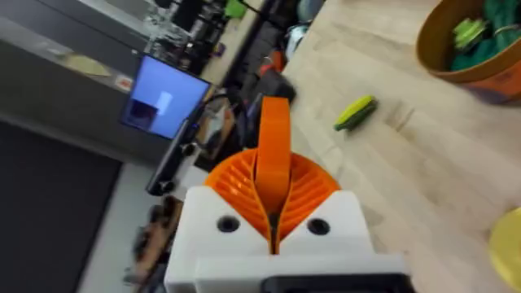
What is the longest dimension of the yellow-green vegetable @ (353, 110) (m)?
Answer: Best guess, 0.088 m.
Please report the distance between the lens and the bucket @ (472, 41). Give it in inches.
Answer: The depth is 14.8 in.
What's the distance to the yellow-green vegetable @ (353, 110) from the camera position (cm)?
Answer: Roughly 55.9 cm.
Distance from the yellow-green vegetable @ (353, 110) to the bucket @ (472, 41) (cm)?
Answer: About 21.8 cm, straight-line.
